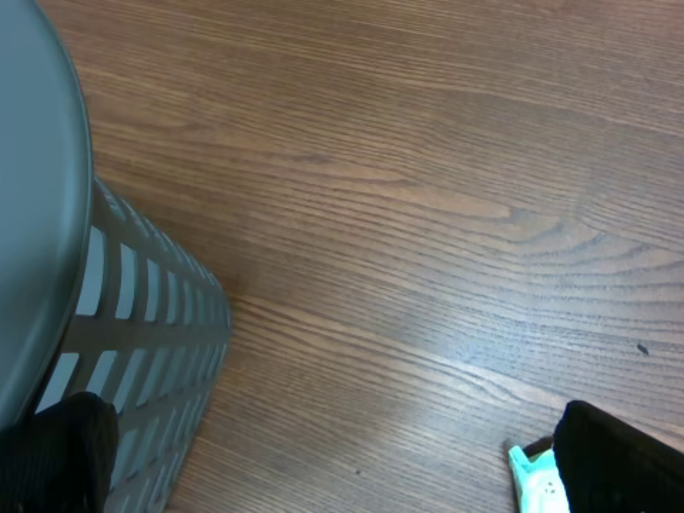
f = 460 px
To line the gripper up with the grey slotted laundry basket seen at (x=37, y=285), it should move 5.2 cm to the left and 3.2 cm up.
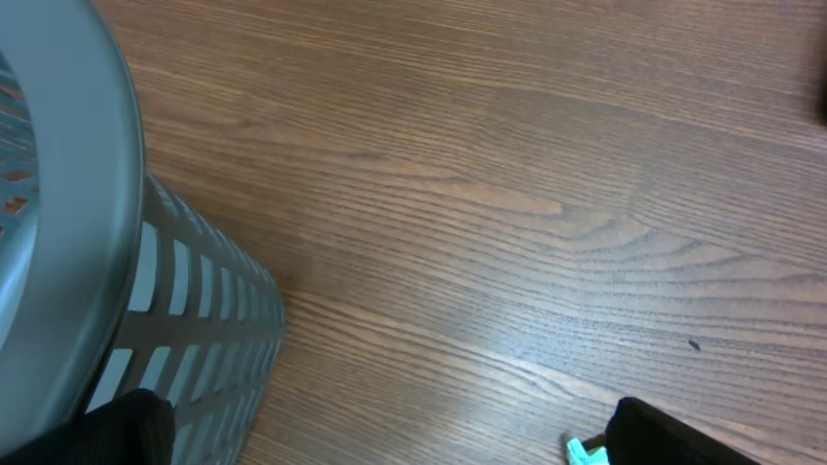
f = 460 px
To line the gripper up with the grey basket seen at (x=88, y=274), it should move 5.1 cm to the left and 3.4 cm up.
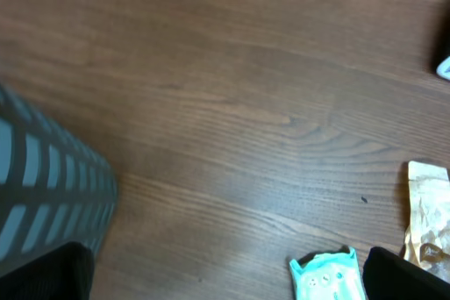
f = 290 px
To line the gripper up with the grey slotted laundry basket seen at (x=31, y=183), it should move 9.2 cm to the left and 0.3 cm up.
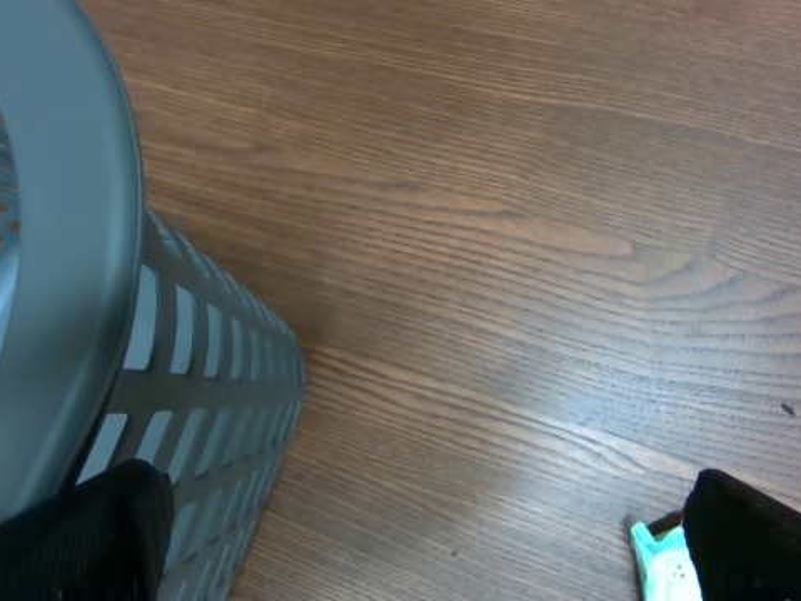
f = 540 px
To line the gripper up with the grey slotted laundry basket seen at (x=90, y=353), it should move 5.0 cm to the left and 2.9 cm up.
